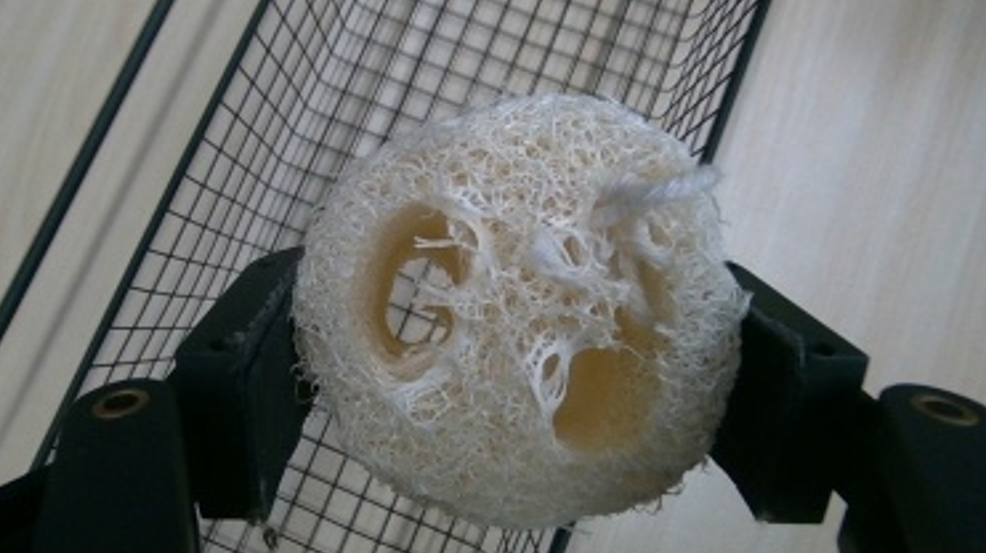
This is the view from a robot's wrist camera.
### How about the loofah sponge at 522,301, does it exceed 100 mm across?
no

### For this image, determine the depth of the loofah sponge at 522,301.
about 64 mm

